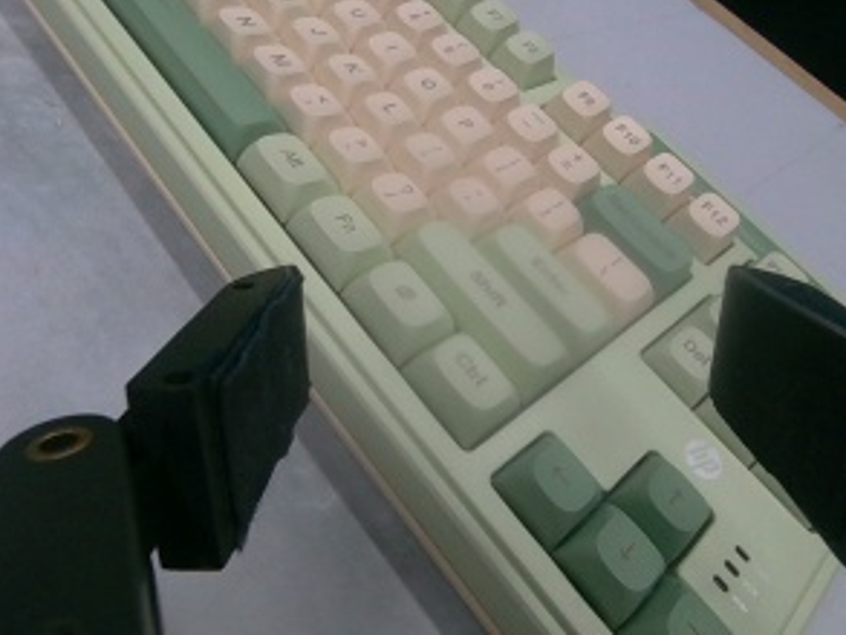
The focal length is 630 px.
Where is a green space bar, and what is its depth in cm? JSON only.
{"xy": [226, 102], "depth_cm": 16.3}
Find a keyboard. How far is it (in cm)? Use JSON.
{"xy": [371, 137], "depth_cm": 17.2}
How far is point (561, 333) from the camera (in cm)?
15.4
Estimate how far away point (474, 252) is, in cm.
15.9
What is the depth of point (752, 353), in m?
0.092
